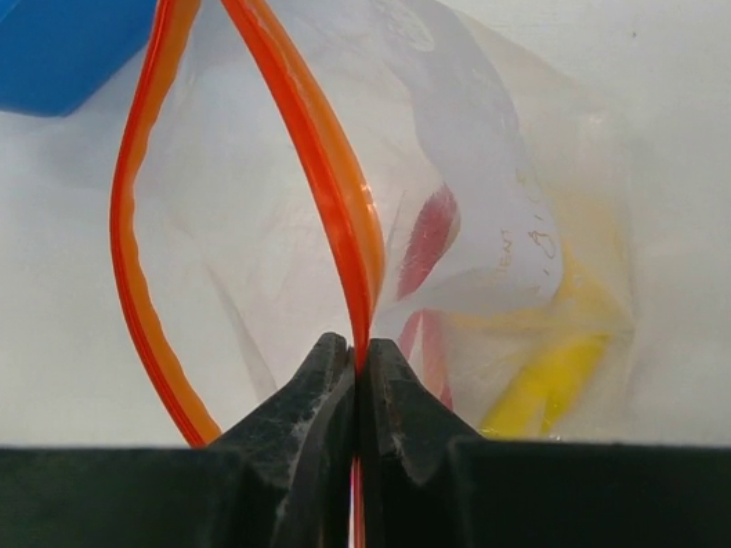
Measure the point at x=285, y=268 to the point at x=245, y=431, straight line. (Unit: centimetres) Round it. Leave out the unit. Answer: 30
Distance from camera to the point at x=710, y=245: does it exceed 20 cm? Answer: Yes.
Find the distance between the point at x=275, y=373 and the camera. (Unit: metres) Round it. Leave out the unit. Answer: 0.38
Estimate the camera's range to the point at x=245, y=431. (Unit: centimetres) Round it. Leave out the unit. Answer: 9
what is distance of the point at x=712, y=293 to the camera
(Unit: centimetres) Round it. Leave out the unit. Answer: 31
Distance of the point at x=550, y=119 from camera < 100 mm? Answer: No.
